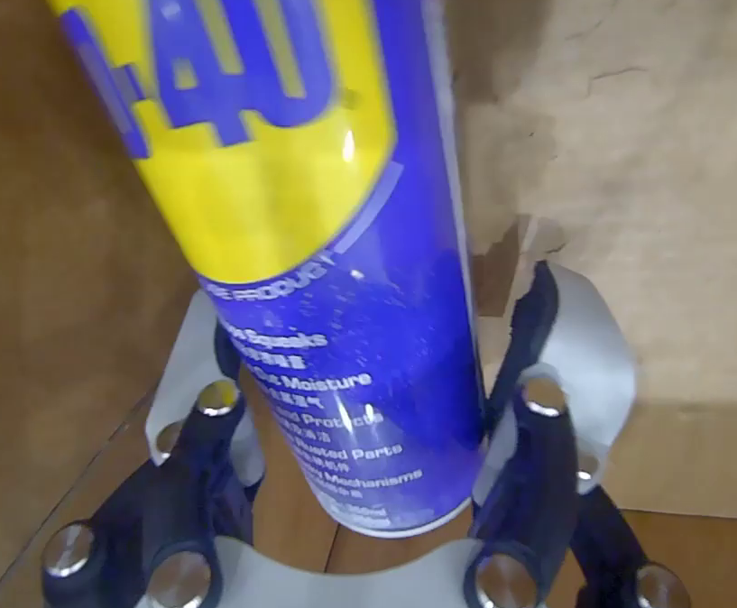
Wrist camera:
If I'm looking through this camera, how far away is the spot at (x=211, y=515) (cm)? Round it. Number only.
7
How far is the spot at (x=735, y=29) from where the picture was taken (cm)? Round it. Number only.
8
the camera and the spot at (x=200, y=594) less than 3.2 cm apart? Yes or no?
No.
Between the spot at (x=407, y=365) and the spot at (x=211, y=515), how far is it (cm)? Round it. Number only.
4
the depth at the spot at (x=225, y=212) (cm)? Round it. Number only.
6
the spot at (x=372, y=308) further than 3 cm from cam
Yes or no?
Yes.
